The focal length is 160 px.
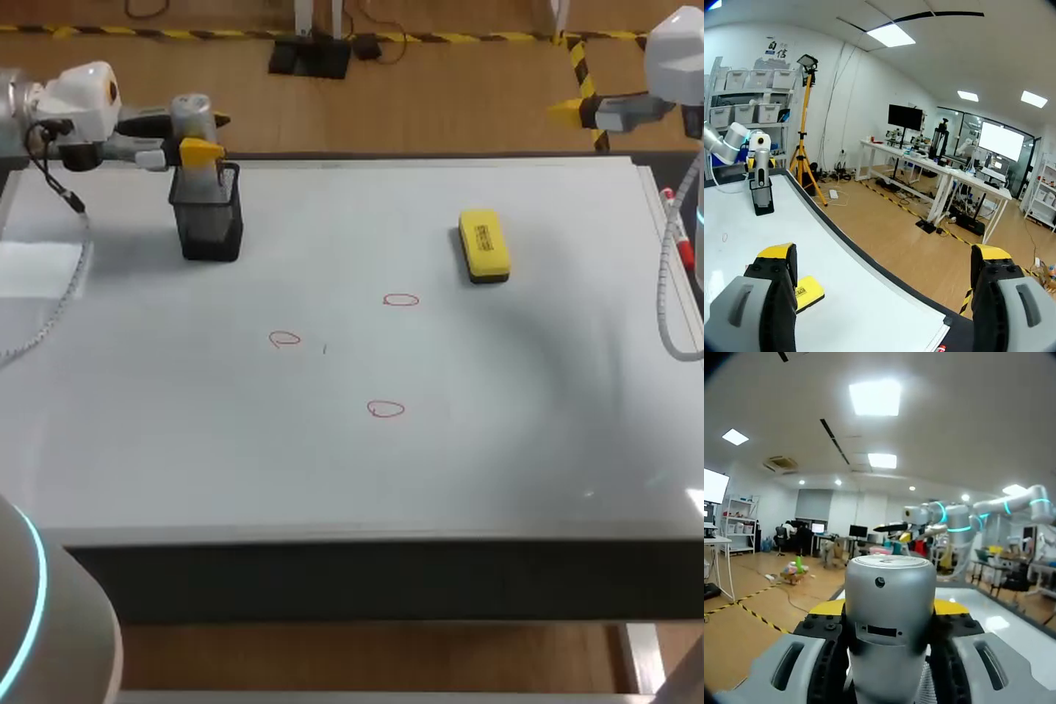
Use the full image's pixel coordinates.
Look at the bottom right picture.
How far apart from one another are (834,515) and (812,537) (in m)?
1.052

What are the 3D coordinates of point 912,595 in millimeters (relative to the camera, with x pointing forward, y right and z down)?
(67, 15, 32)

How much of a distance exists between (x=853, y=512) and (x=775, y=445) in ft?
10.369

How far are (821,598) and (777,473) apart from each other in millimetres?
4254

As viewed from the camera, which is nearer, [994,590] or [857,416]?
[857,416]

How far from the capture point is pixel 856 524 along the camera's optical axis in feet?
16.161

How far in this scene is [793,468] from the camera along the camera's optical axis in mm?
3738

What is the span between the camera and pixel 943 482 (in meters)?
3.861

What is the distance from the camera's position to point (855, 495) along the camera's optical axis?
5008 millimetres

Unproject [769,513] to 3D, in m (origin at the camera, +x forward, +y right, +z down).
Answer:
(4.165, -3.640, -0.497)

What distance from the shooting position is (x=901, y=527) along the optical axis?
23.99 inches

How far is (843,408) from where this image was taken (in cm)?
166.3

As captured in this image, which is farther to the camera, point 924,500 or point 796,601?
point 924,500

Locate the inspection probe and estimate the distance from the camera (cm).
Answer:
[890,623], 6.5 cm

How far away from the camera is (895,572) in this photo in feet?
0.225

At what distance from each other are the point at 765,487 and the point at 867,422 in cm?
396.7

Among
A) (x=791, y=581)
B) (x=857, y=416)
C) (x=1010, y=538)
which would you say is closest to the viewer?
(x=857, y=416)

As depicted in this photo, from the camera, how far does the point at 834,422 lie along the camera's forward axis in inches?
77.85
